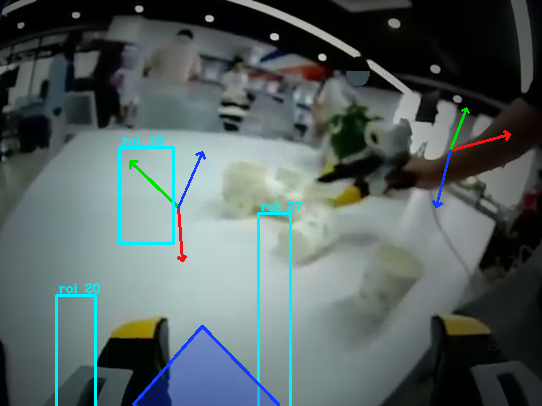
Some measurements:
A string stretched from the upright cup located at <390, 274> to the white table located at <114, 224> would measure 39 centimetres.
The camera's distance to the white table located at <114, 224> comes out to 31 centimetres.
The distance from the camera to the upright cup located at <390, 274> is 22 centimetres.
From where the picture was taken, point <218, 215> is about 41 centimetres away.
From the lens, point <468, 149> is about 31 centimetres away.
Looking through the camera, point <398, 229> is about 55 centimetres away.
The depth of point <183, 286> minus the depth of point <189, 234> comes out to -9 centimetres.
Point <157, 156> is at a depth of 64 centimetres.
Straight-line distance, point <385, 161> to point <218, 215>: 31 centimetres.
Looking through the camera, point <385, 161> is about 38 centimetres away.
